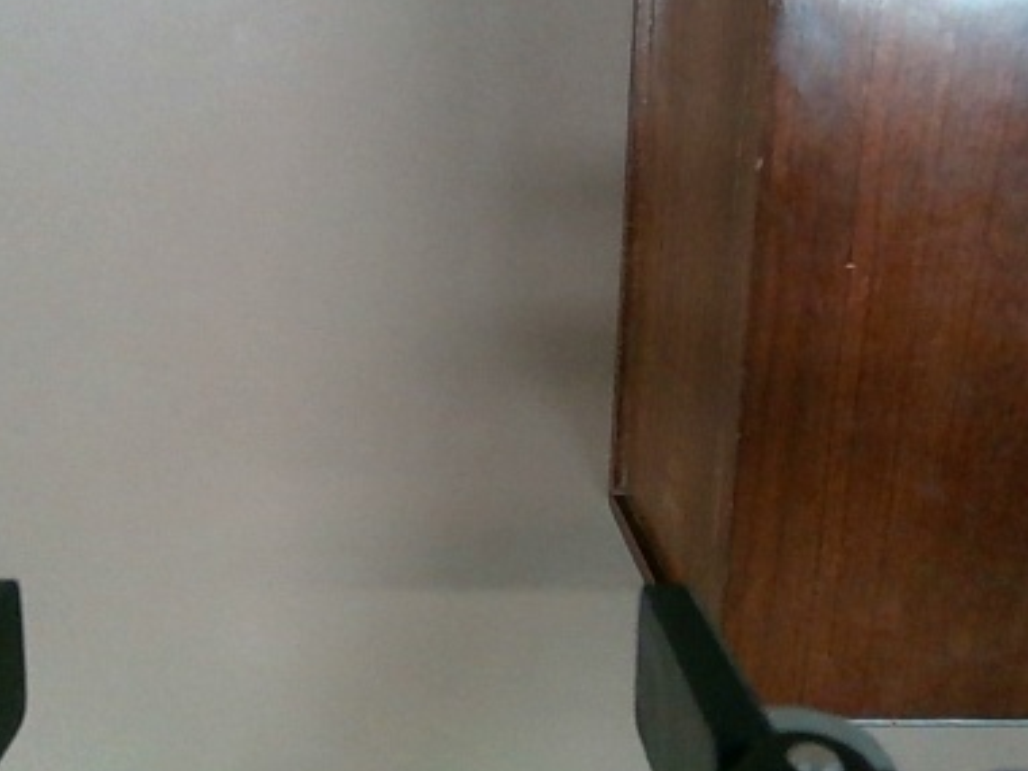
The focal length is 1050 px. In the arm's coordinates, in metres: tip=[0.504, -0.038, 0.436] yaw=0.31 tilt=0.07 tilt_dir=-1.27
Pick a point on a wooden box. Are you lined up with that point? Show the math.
Wooden box: at (937, 369)
Spot straight below the gripper: (378, 229)
Offset right in the picture ~ 0.215 m
Offset up in the picture ~ -0.028 m
Picture right, in the arm's axes = (cos(yaw), sin(yaw)) = (cos(0.31), sin(0.31)) = (0.952, 0.305)
Picture up, in the arm's axes = (-sin(yaw), cos(yaw)) = (-0.305, 0.952)
Move = offset right * picture right + offset up * picture up = 0.215 * (0.952, 0.305) + (-0.028) * (-0.305, 0.952) = (0.213, 0.039) m
Goal = tip + move = (0.504, -0.038) + (0.213, 0.039) = (0.717, 0.001) m
Length of the move = sqrt(0.213**2 + 0.039**2) = 0.217 m
Lined up (within 0.02 m)? 0.217 >= 0.02, so no
